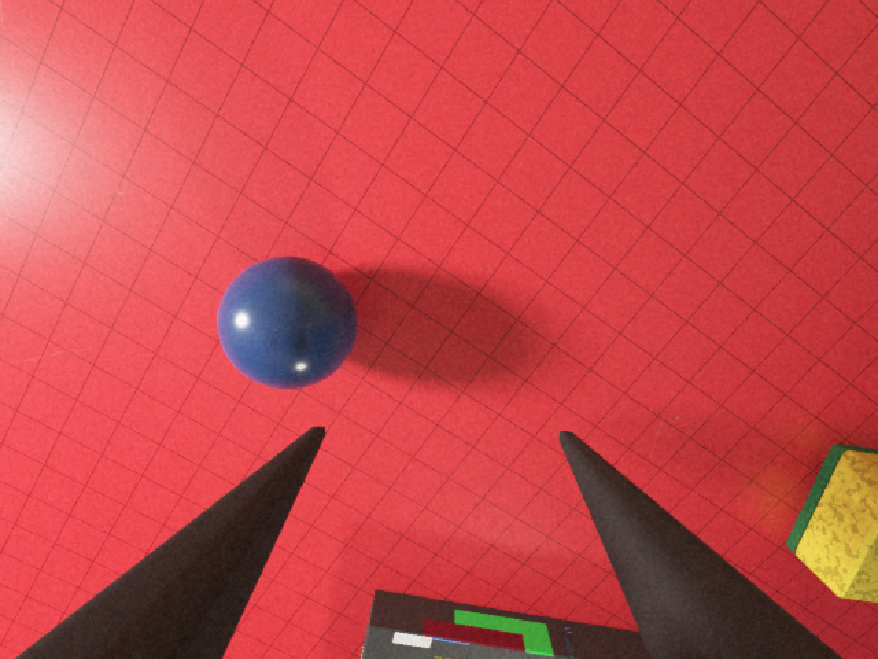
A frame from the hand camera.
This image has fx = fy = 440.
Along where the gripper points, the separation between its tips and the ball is 1.0 centimeters.
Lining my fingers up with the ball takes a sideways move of 5.7 centimeters left.
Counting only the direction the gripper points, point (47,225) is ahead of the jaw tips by 6.1 centimeters.
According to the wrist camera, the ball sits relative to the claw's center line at 3.9 centimeters up.
